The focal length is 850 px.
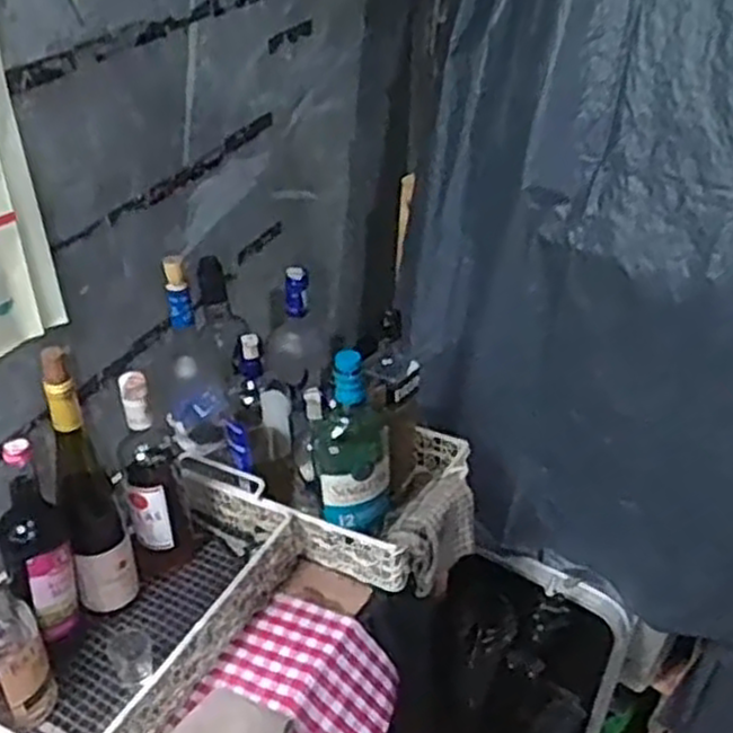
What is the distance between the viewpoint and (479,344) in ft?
3.958

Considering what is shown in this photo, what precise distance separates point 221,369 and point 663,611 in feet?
2.357

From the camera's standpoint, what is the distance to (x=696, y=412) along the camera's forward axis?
1.043 metres

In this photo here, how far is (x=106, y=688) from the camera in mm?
908

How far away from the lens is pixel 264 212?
1286mm

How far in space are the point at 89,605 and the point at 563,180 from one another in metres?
0.759

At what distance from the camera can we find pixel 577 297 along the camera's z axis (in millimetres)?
1081

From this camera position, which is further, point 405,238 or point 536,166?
point 405,238

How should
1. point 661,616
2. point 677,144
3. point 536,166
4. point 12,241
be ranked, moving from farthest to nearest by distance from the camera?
1. point 661,616
2. point 536,166
3. point 677,144
4. point 12,241

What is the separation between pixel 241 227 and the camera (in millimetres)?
1231

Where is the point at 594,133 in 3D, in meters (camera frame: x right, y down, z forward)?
(0.266, -0.269, 1.028)

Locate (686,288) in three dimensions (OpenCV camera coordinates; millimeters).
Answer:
(362, -86, 983)

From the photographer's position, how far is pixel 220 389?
1.116 metres

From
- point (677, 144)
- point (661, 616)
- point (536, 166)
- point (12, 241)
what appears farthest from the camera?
point (661, 616)

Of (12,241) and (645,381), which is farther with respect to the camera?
(645,381)

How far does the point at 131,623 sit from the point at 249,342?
36.2 cm

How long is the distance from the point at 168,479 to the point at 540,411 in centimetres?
51.7

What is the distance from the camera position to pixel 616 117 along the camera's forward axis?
100.9 cm

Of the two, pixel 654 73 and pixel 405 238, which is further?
pixel 405 238

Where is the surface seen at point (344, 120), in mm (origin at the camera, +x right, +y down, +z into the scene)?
(-37, -399, 1439)

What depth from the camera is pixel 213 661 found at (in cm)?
94.3

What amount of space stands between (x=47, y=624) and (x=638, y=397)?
2.464ft

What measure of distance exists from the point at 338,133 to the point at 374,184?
0.169m
